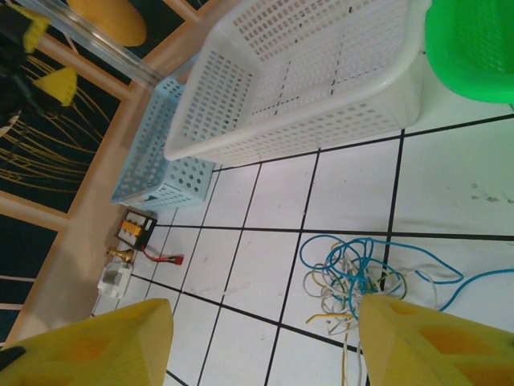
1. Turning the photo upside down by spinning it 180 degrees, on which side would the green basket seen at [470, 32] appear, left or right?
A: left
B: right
A
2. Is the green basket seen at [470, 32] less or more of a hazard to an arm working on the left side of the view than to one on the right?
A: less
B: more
A
